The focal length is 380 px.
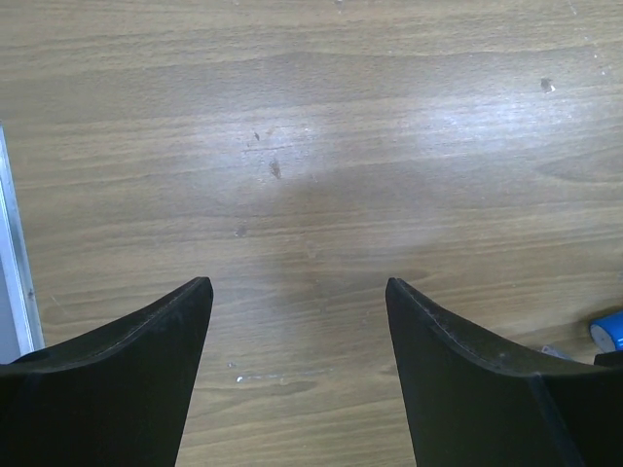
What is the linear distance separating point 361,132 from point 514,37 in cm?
12.0

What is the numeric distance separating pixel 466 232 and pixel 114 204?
0.244 meters

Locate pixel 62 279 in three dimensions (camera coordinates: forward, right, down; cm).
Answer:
(26.0, -17.3, 2.9)

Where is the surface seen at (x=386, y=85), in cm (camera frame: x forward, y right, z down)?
(25.2, 4.8, -10.2)

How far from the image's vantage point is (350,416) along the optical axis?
0.288m

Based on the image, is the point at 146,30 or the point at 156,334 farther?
the point at 146,30

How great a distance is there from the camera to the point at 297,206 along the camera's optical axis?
261mm

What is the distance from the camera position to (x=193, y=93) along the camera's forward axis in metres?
0.246

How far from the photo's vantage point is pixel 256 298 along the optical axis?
0.269 metres

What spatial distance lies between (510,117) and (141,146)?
25.0cm

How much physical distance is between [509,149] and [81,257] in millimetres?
305

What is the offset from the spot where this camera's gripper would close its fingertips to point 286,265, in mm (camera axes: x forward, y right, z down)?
(118, -13, 0)

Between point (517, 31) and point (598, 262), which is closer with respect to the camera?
point (517, 31)

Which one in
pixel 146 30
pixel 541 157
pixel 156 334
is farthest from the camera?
pixel 541 157

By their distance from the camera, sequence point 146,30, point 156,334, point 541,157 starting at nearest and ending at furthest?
point 156,334, point 146,30, point 541,157

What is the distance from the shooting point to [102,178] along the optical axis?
9.88 inches

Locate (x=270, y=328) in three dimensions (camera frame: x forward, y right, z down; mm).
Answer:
(274, -32, 65)

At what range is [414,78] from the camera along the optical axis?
25.2 centimetres

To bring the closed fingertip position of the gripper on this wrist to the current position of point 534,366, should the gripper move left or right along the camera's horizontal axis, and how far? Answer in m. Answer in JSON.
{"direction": "right", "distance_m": 0.044}

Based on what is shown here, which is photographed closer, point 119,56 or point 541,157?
point 119,56

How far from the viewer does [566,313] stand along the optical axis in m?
0.285

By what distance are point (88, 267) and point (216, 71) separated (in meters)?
0.158

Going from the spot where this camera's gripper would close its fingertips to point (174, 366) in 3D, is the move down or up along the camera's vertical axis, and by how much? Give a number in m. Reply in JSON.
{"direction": "down", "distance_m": 0.019}

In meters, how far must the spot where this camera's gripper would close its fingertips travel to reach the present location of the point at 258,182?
0.126

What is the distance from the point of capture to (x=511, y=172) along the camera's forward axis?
266 mm

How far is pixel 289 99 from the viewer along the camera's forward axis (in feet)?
0.820

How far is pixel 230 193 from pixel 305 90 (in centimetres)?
8.4
